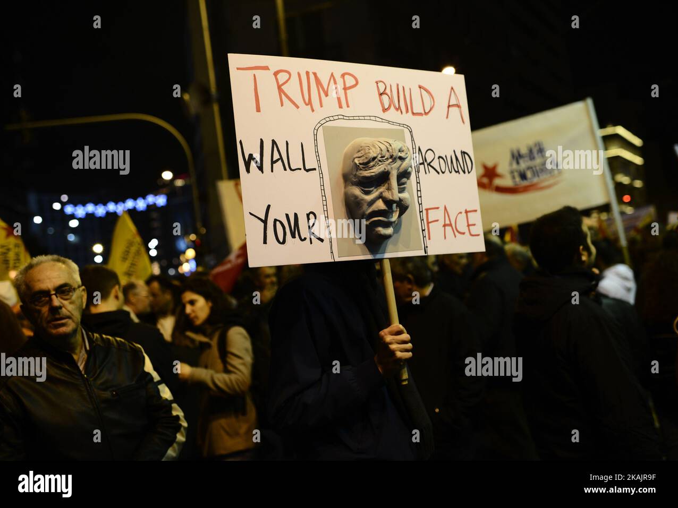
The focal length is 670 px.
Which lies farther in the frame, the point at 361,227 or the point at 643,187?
the point at 643,187

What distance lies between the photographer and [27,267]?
11.0 ft

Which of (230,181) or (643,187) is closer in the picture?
(230,181)

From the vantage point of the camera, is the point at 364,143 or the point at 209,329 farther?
the point at 209,329

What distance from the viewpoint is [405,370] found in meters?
2.98

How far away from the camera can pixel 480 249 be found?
3.35m

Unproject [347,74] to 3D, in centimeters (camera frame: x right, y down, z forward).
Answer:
(4, -84, 314)

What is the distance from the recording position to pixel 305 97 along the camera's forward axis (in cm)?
300

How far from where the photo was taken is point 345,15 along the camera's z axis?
112 feet

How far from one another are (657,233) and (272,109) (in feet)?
13.9

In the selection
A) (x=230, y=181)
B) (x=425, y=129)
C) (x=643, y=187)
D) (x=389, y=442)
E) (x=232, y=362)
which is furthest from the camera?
(x=643, y=187)

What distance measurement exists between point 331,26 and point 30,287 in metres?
33.3

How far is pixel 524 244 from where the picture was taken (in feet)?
38.0

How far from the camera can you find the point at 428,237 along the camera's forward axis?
325cm

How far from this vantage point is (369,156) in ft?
9.57

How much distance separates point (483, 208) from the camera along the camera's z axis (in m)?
8.07

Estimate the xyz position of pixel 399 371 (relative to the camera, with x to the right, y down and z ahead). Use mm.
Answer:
(268, 517, 2960)

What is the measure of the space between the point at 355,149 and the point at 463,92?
3.07 feet

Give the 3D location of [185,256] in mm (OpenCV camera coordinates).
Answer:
(-13091, 227, 57396)

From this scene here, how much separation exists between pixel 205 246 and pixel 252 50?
1864 cm

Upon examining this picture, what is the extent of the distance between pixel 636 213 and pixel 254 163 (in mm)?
11792

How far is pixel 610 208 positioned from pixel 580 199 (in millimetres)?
339

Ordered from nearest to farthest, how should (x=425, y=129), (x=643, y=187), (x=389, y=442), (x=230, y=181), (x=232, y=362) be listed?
(x=389, y=442) < (x=425, y=129) < (x=232, y=362) < (x=230, y=181) < (x=643, y=187)
